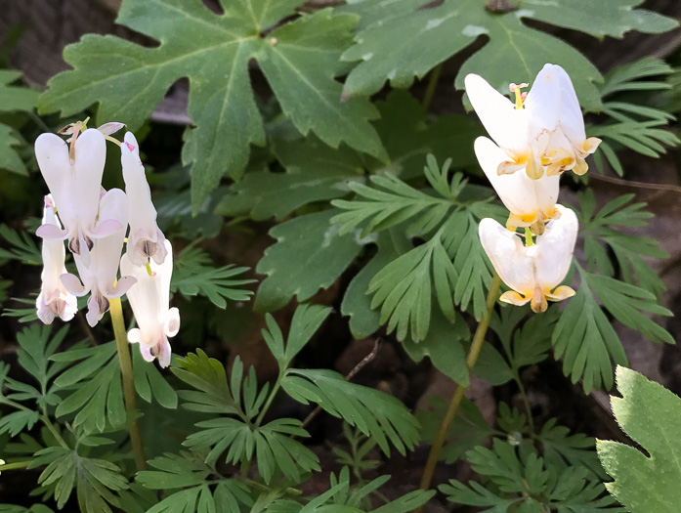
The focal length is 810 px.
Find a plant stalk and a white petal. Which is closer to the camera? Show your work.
Plant stalk: pixel (461, 389), depth: about 15.4 cm
White petal: pixel (88, 177), depth: about 12.6 cm
Comparison: 12.6 < 15.4
Closer: white petal
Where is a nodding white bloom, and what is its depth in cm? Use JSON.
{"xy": [103, 261], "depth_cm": 12.8}
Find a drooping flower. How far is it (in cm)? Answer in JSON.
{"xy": [534, 124], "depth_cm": 12.8}
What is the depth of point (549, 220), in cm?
13.6
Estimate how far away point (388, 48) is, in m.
0.188
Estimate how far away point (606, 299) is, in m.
0.160
